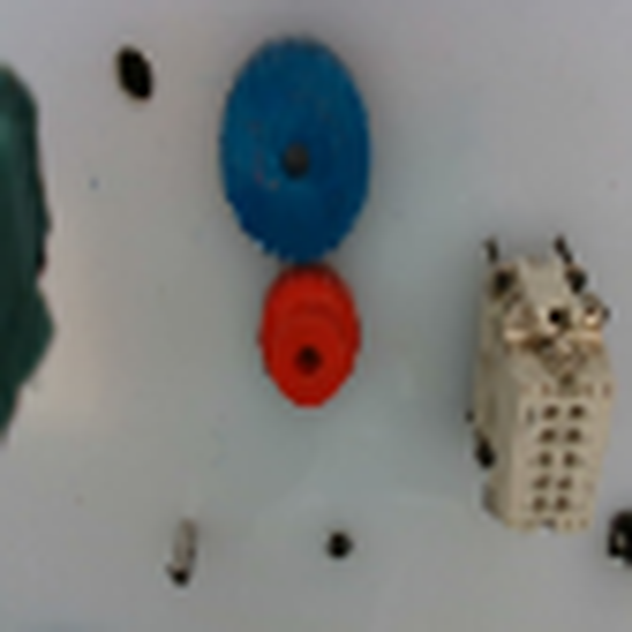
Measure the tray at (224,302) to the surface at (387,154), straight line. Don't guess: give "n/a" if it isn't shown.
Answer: n/a
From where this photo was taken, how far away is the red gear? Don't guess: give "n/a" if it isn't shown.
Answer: 31.6 cm.
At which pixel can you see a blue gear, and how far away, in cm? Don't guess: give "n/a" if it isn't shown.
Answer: (297,146), 29.1 cm
